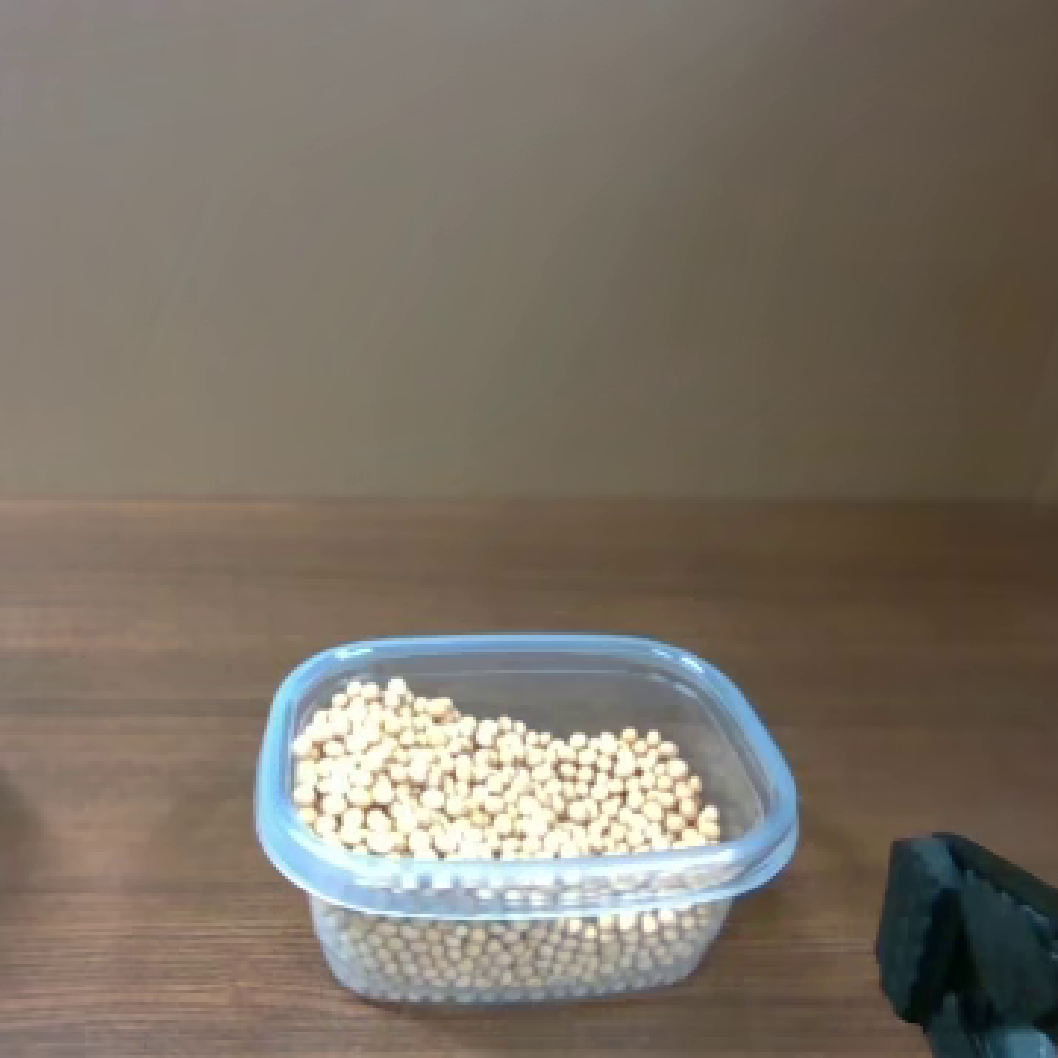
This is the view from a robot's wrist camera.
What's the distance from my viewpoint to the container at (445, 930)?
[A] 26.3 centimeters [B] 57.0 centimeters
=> [A] 26.3 centimeters
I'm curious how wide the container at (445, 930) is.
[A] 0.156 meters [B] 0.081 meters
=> [A] 0.156 meters
